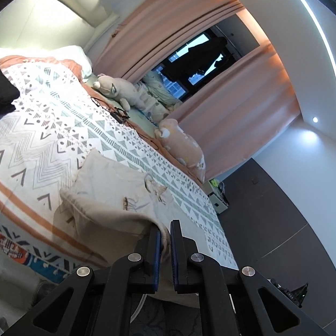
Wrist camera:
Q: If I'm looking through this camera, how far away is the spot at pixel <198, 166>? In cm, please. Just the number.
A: 153
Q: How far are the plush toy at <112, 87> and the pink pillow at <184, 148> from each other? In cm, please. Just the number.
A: 81
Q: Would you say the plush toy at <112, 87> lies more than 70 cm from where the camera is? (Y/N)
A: Y.
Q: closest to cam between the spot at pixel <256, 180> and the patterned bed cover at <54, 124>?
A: patterned bed cover at <54, 124>
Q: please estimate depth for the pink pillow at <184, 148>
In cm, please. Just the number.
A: 146
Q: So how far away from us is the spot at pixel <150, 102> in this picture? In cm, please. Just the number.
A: 179
